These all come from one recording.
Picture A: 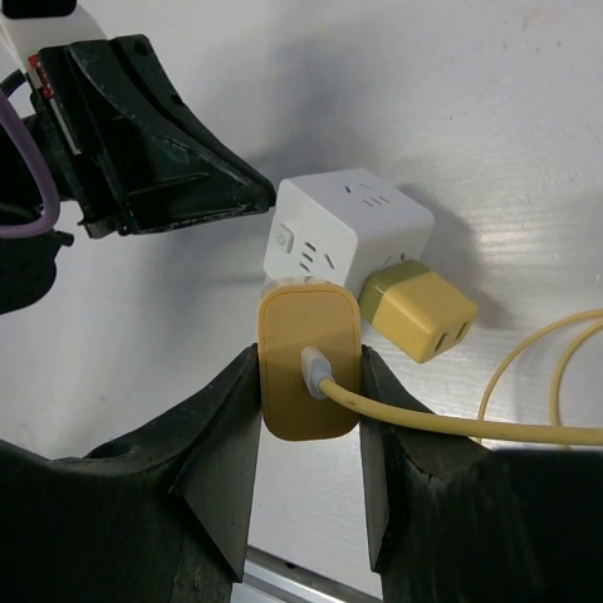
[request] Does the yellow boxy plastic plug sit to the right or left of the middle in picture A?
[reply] Right
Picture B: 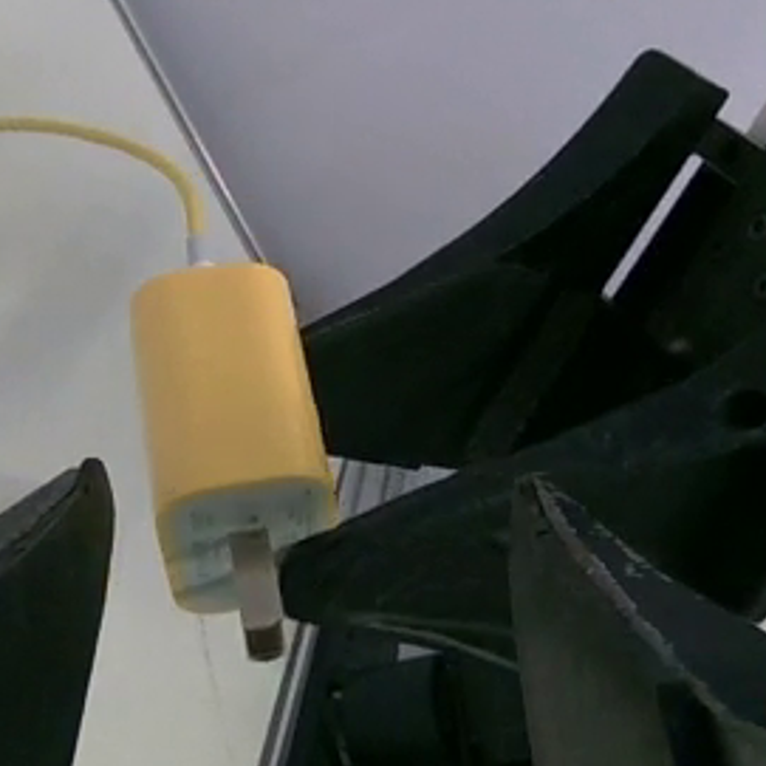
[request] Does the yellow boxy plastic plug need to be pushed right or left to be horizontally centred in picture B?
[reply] Right
